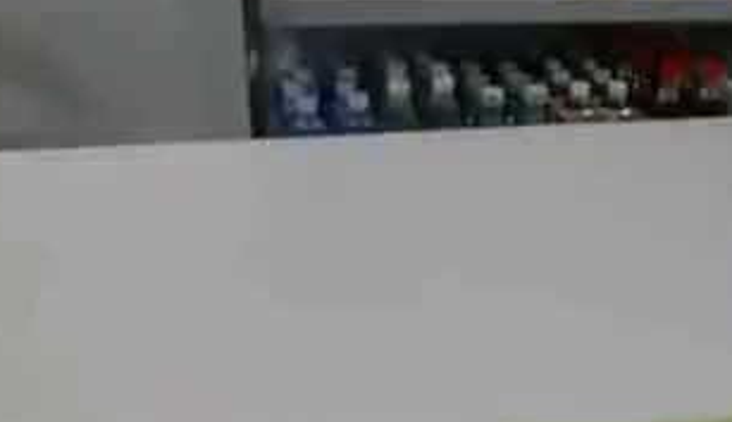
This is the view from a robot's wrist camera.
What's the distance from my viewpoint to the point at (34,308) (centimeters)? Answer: 30
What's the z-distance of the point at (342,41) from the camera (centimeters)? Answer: 139
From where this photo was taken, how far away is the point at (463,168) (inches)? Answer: 16
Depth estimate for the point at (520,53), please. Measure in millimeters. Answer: 1443
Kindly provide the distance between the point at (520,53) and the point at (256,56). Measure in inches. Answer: 23
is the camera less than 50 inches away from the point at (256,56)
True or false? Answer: true
